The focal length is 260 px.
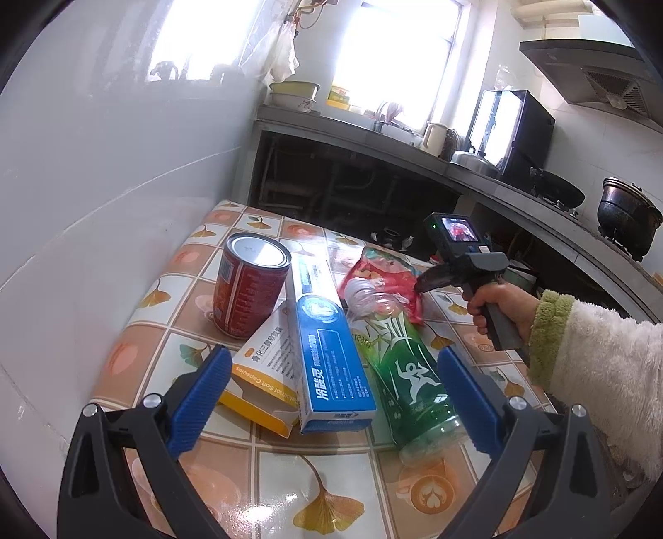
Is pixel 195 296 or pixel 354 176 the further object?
pixel 354 176

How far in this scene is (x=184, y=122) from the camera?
0.988ft

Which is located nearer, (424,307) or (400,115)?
(424,307)

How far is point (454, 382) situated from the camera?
9.7 cm

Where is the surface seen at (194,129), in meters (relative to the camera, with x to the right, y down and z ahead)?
(-0.247, -0.274, 0.352)

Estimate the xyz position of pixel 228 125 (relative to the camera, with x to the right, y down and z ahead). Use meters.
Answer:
(-0.284, -0.427, 0.566)

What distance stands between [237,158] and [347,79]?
120.4 centimetres

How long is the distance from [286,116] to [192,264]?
0.92 metres

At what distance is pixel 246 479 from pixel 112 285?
24.0cm

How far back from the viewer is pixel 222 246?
0.42m

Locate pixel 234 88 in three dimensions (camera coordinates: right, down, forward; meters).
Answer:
(-0.252, -0.500, 0.490)

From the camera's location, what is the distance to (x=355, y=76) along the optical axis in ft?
4.53

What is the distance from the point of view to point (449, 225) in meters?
0.35

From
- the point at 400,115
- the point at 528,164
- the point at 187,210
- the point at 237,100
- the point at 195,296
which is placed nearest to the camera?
the point at 195,296

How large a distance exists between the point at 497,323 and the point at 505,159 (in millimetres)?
1267

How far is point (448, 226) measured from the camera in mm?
351

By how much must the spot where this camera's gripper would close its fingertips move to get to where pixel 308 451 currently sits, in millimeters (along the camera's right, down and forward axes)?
(-18, 107, 47)

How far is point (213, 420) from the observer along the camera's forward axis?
0.17 metres

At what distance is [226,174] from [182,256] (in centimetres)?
48.8

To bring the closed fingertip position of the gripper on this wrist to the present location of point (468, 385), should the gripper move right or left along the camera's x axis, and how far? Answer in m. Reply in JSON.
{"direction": "right", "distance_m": 0.055}

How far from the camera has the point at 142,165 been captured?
22.4 cm

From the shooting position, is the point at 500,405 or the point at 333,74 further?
the point at 333,74

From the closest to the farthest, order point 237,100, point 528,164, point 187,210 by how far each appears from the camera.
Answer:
point 187,210
point 237,100
point 528,164

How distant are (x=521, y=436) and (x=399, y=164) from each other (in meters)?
1.27

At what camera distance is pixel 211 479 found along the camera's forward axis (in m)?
0.13

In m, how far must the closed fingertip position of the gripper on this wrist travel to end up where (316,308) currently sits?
0.11

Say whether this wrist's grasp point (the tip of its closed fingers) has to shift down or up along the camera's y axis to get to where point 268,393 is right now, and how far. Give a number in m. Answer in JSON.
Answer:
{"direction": "down", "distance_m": 0.054}
